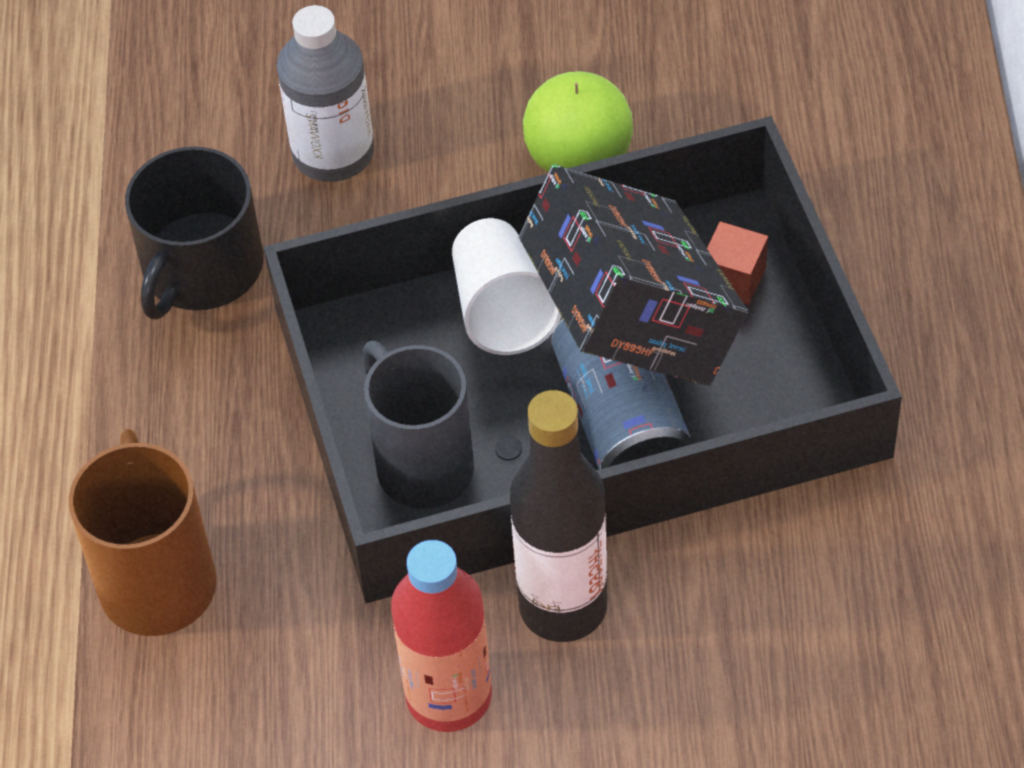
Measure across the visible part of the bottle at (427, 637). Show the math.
True span ≈ 5.6 cm
Endpoints: (396, 642), (485, 629)
Span in the image = √((485 - 396)² + (642 - 629)²) = 90 px
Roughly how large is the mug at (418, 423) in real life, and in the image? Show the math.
True span ≈ 11.7 cm
Endpoints: (411, 346), (427, 508)
Span in the image = √((427 - 411)² + (508 - 346)²) = 163 px
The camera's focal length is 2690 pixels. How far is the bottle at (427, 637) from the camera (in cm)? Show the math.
Distance = focal length × true span / span in the image = 2690 × 5.6 / 90 = 167.4 cm
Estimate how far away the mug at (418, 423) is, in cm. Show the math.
Distance = focal length × true span / span in the image = 2690 × 11.7 / 163 = 193.1 cm
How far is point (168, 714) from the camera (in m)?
1.776
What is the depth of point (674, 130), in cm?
204.3
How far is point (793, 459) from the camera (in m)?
1.829
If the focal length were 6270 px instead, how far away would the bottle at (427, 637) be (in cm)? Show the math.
Distance = focal length × true span / span in the image = 6270 × 5.6 / 90 = 390.1 cm
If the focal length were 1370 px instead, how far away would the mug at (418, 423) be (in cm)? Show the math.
Distance = focal length × true span / span in the image = 1370 × 11.7 / 163 = 98.3 cm
